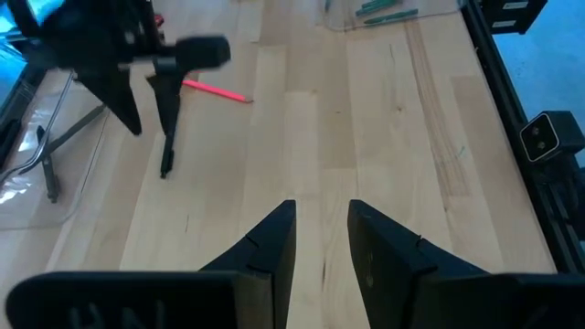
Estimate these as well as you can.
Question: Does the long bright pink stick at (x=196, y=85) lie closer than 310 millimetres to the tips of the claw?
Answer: No

